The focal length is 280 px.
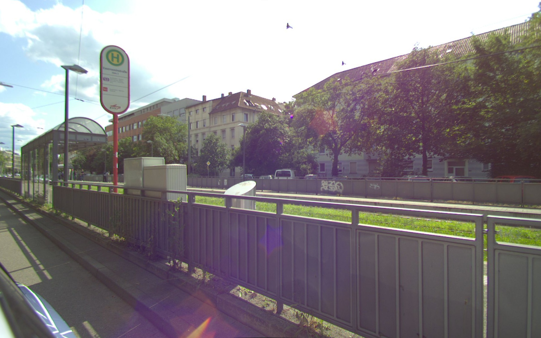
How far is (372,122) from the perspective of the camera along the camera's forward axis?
1065 inches

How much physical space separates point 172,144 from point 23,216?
1838 inches

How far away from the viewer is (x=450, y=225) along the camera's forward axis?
25.1ft

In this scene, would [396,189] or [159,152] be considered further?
[159,152]

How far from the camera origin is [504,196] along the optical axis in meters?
10.1

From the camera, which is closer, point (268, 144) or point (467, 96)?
point (467, 96)

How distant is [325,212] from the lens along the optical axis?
400 inches

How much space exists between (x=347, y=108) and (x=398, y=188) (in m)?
15.3

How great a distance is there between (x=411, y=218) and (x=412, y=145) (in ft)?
64.2

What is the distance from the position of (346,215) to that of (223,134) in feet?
183

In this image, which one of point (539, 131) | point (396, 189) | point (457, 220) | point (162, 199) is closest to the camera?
point (162, 199)

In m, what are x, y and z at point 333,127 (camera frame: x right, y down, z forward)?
(6.81, -3.98, 28.62)

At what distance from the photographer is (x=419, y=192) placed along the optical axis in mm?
12044

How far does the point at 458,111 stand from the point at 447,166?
45.6ft

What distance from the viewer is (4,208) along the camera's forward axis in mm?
12658

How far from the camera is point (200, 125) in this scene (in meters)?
68.3

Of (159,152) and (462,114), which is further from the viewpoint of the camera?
(159,152)

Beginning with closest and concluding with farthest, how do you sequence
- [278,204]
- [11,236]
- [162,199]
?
[162,199] → [11,236] → [278,204]

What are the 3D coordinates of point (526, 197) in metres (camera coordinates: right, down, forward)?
(8.97, 0.98, 9.69)

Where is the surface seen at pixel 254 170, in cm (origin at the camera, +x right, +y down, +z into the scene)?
(-158, 38, 3832)

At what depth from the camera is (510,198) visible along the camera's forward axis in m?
10.0

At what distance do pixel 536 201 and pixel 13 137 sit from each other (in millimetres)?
28545

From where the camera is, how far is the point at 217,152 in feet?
125
